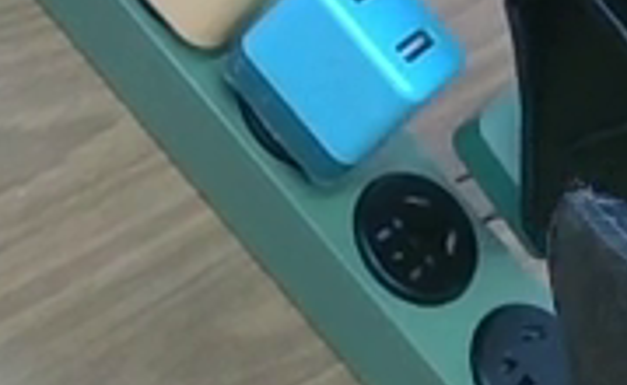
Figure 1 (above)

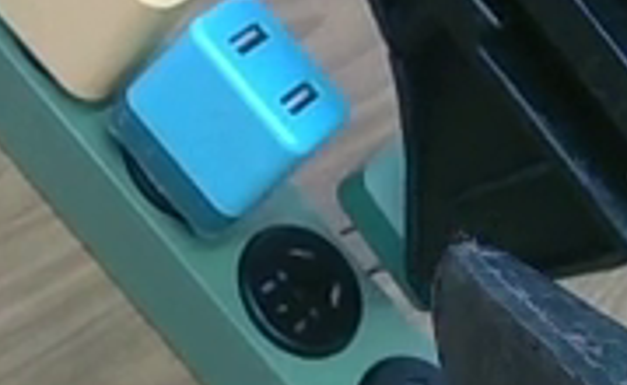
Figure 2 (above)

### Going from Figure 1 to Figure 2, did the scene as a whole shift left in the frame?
Yes.

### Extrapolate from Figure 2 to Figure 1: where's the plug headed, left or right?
Right.

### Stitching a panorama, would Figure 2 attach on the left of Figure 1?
No.

